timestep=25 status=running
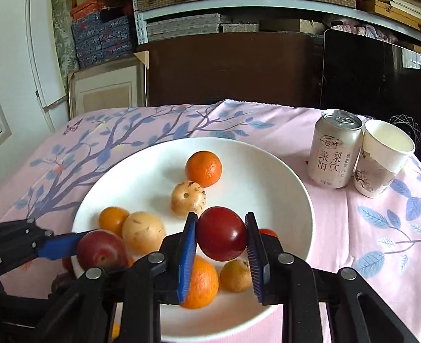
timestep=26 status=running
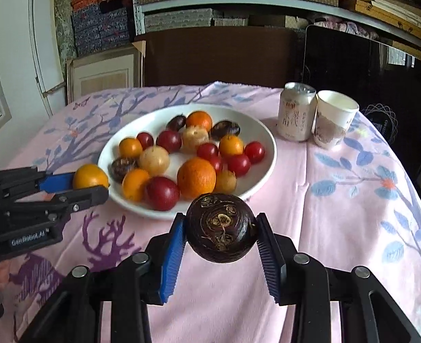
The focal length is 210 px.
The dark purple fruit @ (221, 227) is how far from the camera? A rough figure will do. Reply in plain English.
Maybe 4 inches.
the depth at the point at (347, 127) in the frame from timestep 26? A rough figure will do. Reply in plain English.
Approximately 11 inches.
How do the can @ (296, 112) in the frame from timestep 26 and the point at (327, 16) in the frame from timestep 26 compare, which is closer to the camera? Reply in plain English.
The can @ (296, 112) in the frame from timestep 26 is nearer the lens.
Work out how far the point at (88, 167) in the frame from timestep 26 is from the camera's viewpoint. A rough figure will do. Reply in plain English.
Somewhere near 7 inches.
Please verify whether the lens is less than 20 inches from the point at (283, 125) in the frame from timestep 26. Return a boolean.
true
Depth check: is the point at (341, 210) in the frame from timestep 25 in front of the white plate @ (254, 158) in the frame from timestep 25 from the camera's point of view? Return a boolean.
true
